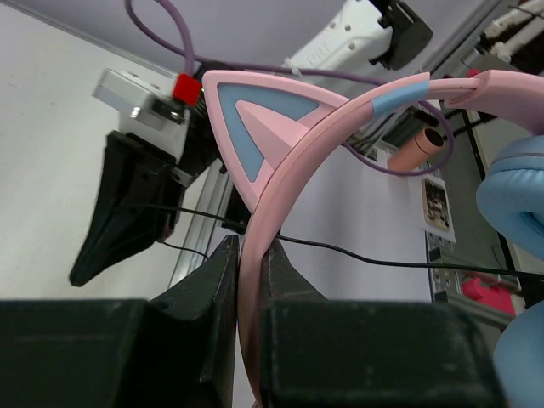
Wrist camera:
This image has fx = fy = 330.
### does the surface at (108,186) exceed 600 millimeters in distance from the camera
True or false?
false

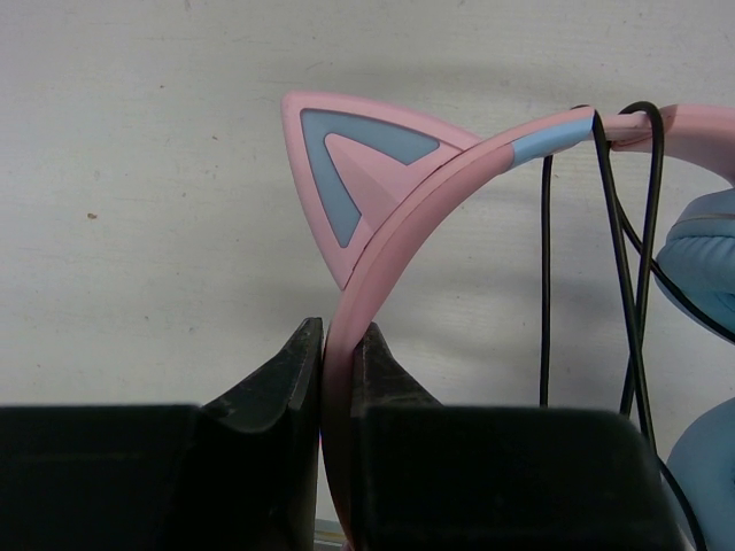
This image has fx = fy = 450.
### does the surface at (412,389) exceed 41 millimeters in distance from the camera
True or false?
true

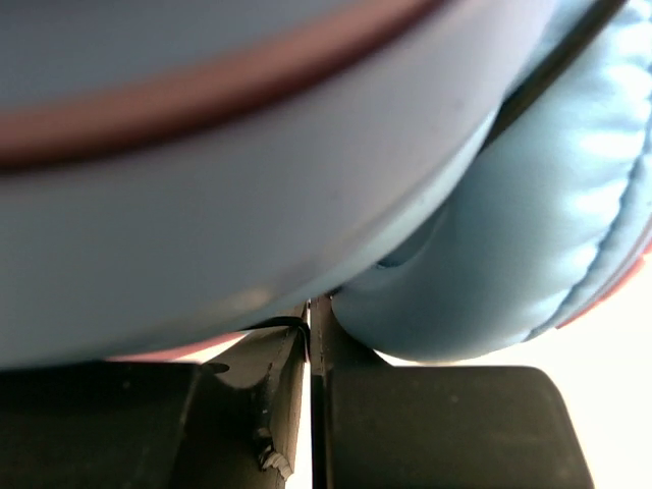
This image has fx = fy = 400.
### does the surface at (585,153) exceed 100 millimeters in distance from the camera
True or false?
false

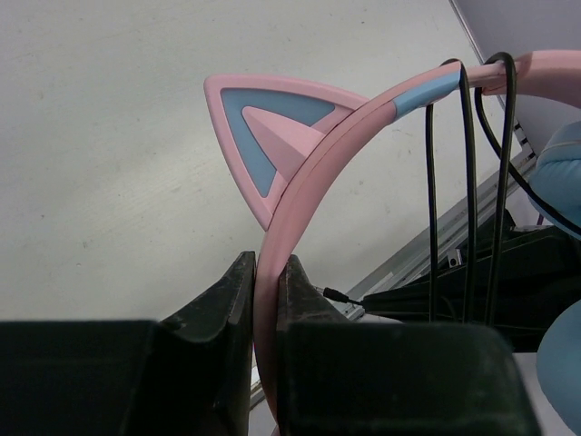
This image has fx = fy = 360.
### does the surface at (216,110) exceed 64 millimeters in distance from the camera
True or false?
true

